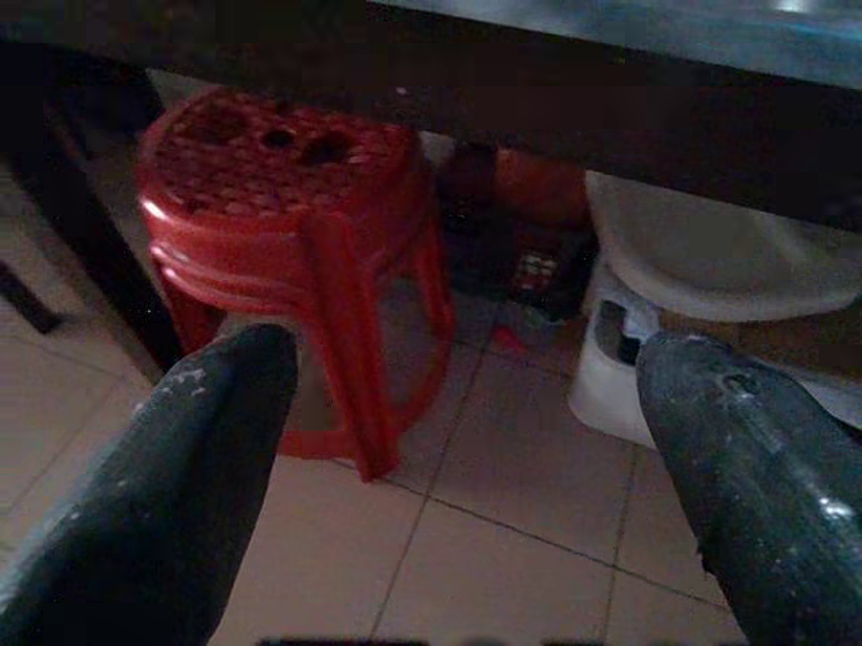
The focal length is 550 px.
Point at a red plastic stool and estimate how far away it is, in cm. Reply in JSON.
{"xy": [286, 209], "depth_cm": 49.2}
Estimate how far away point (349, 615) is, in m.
0.735
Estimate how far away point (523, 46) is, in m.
0.218
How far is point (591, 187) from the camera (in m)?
0.774
